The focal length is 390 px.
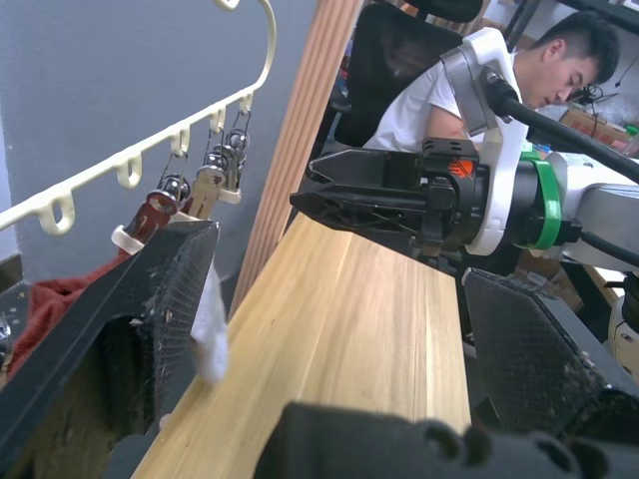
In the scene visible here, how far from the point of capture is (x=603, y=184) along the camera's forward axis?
20.6 centimetres

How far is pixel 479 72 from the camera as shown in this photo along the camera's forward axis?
18.8 cm

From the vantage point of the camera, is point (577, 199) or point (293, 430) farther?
point (577, 199)

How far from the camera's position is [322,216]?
223 millimetres

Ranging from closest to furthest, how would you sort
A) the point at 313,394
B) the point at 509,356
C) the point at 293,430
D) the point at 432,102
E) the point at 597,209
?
1. the point at 293,430
2. the point at 509,356
3. the point at 597,209
4. the point at 313,394
5. the point at 432,102

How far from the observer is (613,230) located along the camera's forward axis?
20.3 cm

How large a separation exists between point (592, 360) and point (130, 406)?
81 mm

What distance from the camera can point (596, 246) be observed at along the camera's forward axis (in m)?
0.207

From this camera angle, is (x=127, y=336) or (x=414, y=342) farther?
(x=414, y=342)

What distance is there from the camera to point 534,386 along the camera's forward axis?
0.246 feet

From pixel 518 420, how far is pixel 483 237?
14.7 cm

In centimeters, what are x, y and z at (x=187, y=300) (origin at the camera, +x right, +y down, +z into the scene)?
(-2.7, 1.2, 7.9)

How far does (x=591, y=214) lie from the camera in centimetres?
20.9

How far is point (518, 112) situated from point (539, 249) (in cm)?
8.3

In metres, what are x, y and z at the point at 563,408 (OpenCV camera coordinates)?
(0.042, 0.030, 0.068)

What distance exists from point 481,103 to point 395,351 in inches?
14.08

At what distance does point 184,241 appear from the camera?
0.080 m

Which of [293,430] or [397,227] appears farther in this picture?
[397,227]

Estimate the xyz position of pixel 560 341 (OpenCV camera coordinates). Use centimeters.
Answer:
(4.4, 1.9, 7.2)

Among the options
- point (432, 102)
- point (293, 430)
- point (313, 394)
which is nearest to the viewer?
point (293, 430)

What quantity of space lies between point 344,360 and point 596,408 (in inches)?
16.26

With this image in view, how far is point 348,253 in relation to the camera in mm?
628
